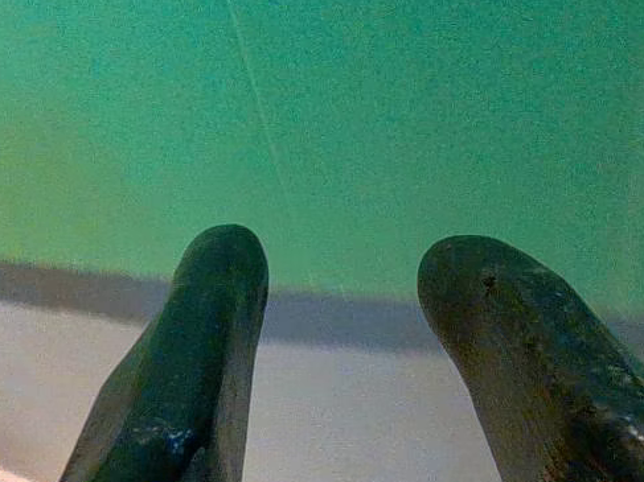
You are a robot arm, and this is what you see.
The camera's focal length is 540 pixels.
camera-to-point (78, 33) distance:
22.8 centimeters
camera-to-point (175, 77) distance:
22.2 centimeters
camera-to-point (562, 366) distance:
6.3 centimeters
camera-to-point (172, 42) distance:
21.2 centimeters
